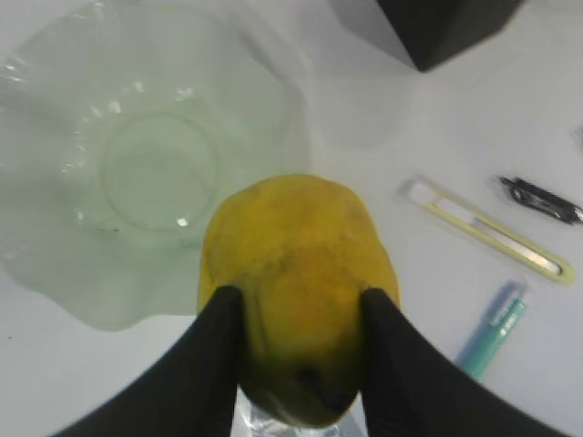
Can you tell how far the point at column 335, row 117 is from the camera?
Approx. 34.2 centimeters.

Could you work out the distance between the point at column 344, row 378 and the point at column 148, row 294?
Approx. 26.5 centimeters.

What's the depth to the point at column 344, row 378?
Approx. 10.0 centimeters.

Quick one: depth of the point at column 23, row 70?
Approx. 30.4 centimeters.

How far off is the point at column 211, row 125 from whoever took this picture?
Approx. 34.3 centimeters.

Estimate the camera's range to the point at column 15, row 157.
Approx. 31.3 centimeters.

